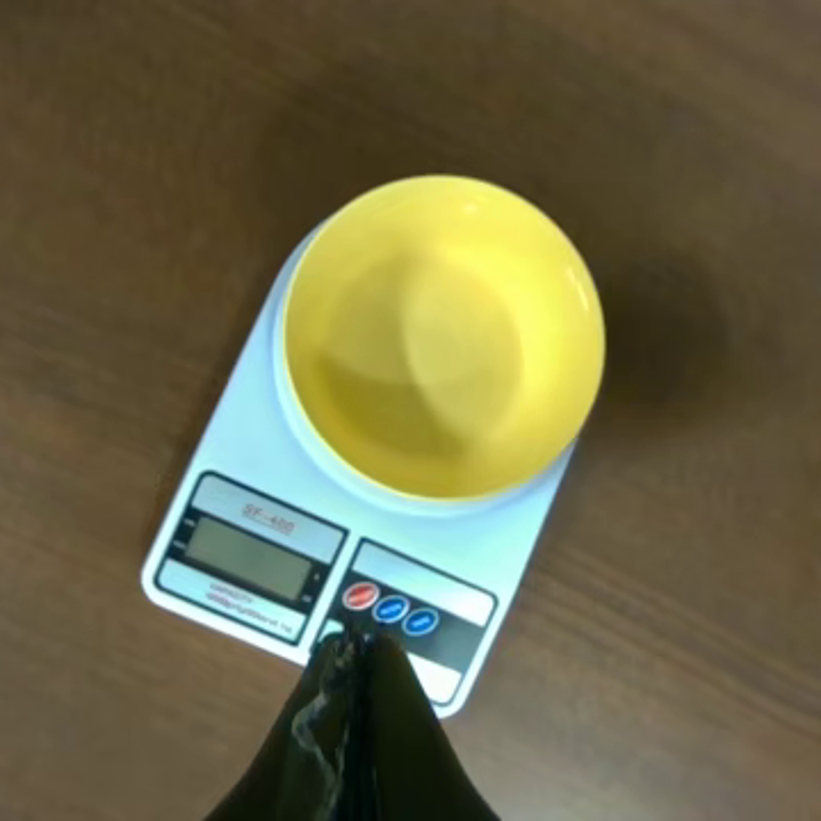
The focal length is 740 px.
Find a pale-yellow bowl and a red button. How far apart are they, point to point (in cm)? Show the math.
Pale-yellow bowl: pixel (441, 343), depth ≈ 31.2 cm
Red button: pixel (361, 598), depth ≈ 32.3 cm
Offset across the image ≈ 11.5 cm
Depth offset = 32.3 - 31.2 = 1.1 cm
Distance = √(offset across the image² + depth offset²) = √(11.5² + 1.1²) = 11.6 cm
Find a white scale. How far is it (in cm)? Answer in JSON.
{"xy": [242, 493], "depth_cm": 31.6}
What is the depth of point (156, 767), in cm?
32.4
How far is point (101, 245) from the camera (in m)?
0.34
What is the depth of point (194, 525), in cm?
31.5
